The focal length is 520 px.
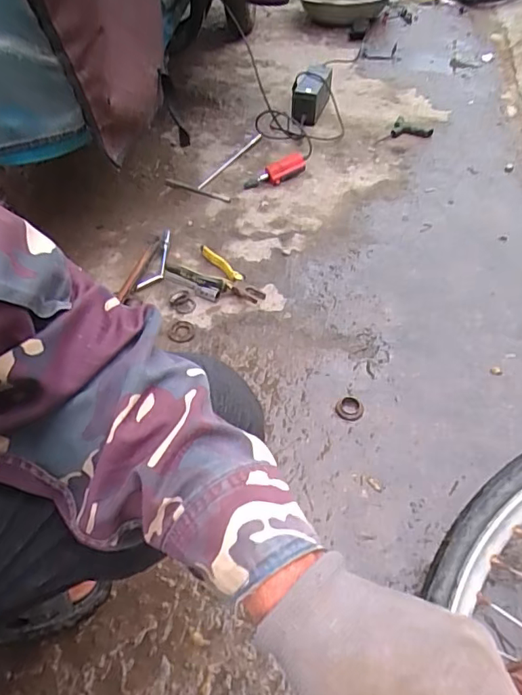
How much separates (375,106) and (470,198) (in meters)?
0.43

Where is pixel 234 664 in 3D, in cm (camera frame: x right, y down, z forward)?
(-2.9, 35.0, 58.1)

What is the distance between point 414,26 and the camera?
1497 mm

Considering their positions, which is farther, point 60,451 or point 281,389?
point 281,389

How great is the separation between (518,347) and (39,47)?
80.8cm

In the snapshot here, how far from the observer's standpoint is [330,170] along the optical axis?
45.81 inches

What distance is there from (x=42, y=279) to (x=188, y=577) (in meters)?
0.47

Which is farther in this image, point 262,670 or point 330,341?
point 330,341

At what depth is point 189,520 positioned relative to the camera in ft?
0.92

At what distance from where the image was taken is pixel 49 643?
599 mm

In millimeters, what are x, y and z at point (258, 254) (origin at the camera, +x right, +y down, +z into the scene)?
(-4, -184, 1013)

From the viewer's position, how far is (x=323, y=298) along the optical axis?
3.092 ft

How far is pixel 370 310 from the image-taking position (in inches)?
36.04

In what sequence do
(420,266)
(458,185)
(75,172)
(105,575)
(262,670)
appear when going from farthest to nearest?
(75,172)
(458,185)
(420,266)
(262,670)
(105,575)

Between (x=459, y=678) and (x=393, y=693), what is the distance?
26mm

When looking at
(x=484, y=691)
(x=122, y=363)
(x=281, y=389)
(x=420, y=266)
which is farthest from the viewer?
(x=420, y=266)

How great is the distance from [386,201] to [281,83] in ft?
1.77

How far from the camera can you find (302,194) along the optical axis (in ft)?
3.70

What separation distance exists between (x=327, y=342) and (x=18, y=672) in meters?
0.61

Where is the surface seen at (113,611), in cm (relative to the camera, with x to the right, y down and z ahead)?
(-17.4, 31.2, 61.7)

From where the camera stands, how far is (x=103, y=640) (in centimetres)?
60.2

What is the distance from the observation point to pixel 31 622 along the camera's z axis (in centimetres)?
58.8
